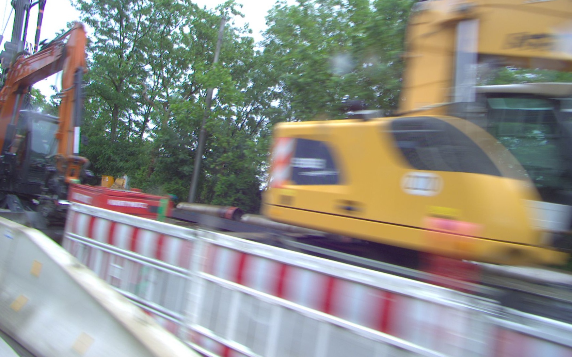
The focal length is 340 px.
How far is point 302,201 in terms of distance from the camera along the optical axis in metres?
3.55

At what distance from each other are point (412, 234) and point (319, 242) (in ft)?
6.43

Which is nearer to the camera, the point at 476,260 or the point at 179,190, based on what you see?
the point at 476,260

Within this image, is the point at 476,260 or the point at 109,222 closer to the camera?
the point at 476,260

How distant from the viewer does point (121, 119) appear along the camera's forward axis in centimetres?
2756

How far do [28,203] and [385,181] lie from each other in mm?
8741

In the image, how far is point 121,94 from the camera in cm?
2469

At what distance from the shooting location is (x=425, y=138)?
284cm

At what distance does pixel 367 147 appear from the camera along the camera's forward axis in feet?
10.4

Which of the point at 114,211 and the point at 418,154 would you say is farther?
the point at 114,211

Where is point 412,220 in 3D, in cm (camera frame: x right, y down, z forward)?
(106, 34, 280)

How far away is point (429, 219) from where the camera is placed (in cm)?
274

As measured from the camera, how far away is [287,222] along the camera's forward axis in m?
3.64

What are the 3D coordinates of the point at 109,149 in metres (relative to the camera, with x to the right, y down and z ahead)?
(-10.98, -1.76, 20.94)

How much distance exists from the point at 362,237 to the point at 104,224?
2.85 metres

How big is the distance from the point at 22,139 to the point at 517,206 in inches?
388

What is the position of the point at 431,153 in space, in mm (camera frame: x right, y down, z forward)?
(1237, -201, 2875)

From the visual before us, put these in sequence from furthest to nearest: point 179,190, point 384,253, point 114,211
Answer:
point 179,190, point 114,211, point 384,253

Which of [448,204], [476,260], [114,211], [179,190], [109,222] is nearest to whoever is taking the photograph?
[476,260]

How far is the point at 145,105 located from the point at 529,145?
82.0ft

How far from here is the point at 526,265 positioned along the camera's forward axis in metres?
2.61

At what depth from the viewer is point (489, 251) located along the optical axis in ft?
8.03

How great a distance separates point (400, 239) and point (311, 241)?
1.83m
